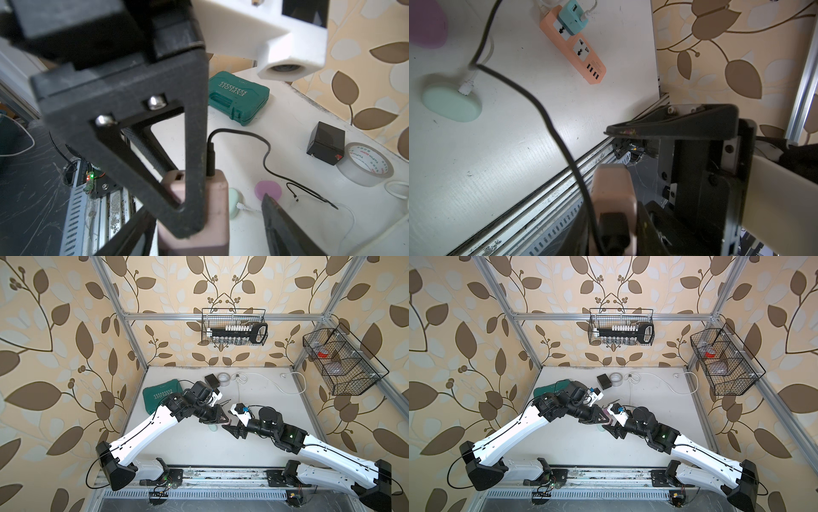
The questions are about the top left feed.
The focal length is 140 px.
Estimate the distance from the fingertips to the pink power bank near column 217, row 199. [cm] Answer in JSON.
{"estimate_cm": 1.9}

